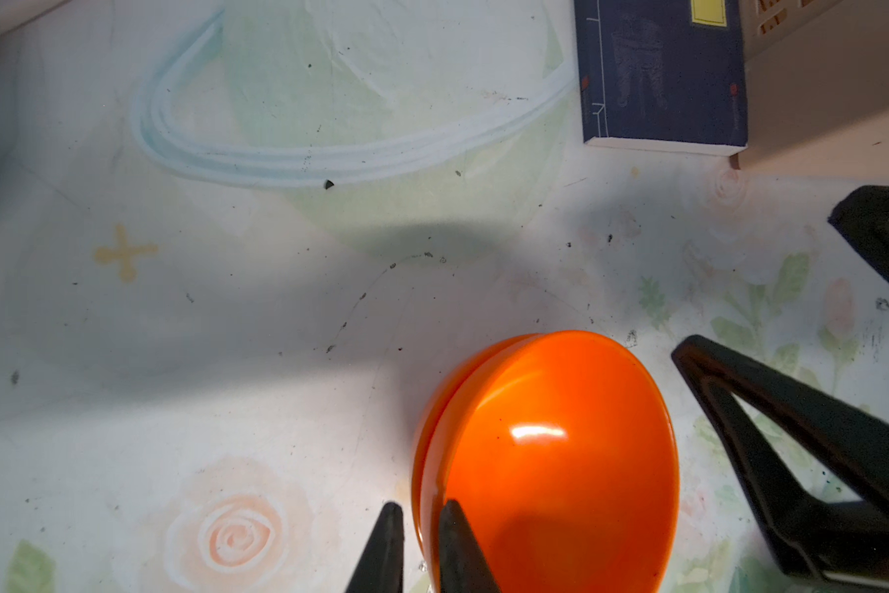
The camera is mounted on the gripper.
the bowl at x=548, y=441 depth value (cm): 14
Tool tip up/down in camera frame to the dark blue book: up
forward gap from fingertips along the approach axis to the dark blue book (cm): 21
